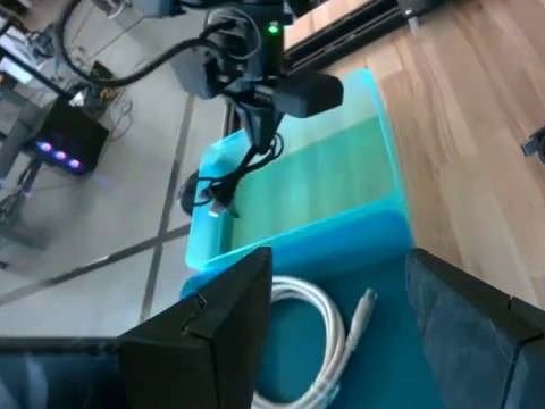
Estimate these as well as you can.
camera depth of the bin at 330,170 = 463 mm
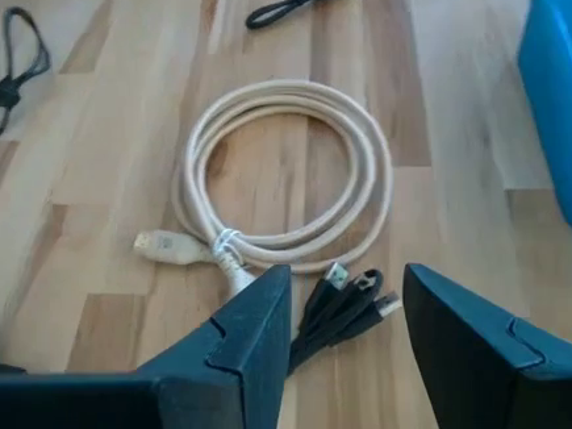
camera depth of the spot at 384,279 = 257 mm
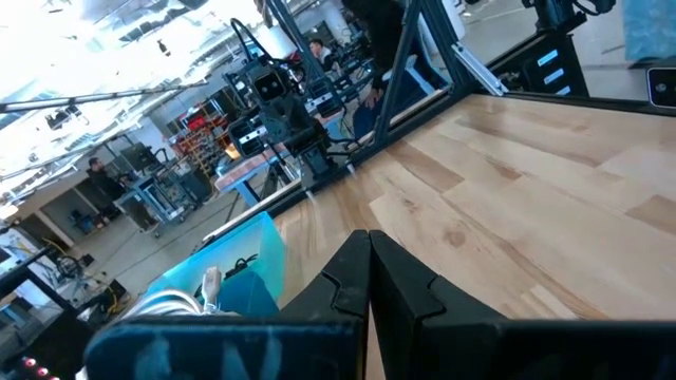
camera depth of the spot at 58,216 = 4385 mm
